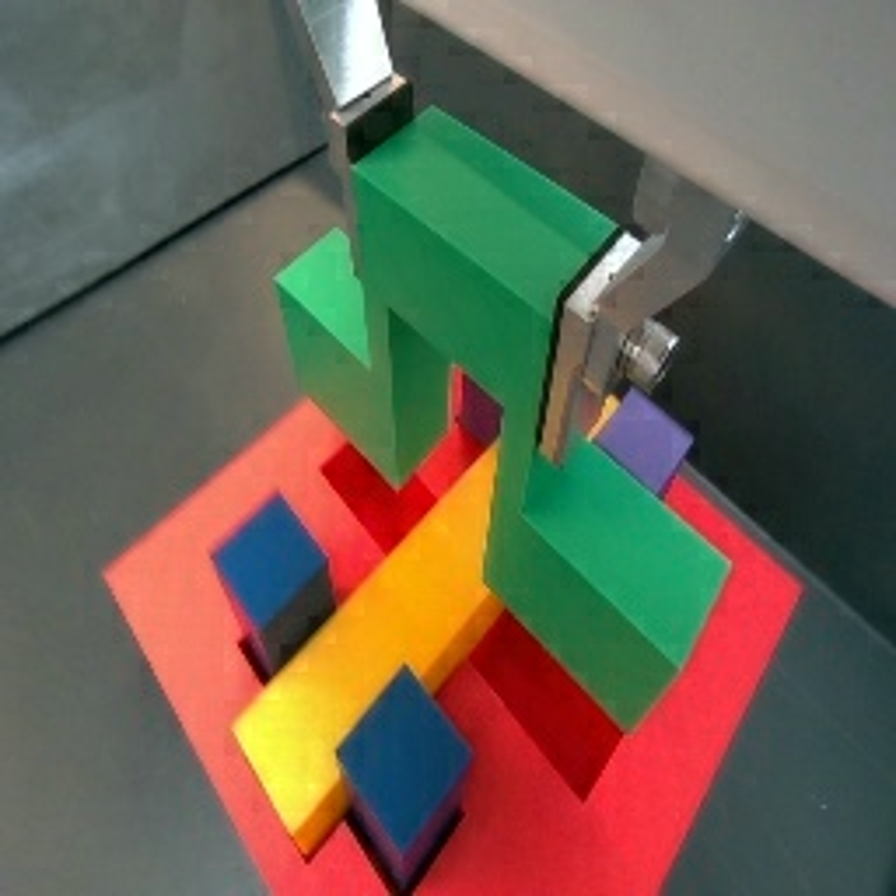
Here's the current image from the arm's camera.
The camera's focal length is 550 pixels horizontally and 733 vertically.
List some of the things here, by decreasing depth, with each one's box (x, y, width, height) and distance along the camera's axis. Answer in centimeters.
purple block: [458, 374, 42, 70], 27.3 cm
purple block: [595, 388, 98, 109], 22.3 cm
yellow block: [234, 448, 266, 406], 21.4 cm
red board: [105, 402, 693, 494], 20.5 cm
blue block: [214, 494, 122, 182], 18.8 cm
blue block: [336, 668, 136, 218], 16.2 cm

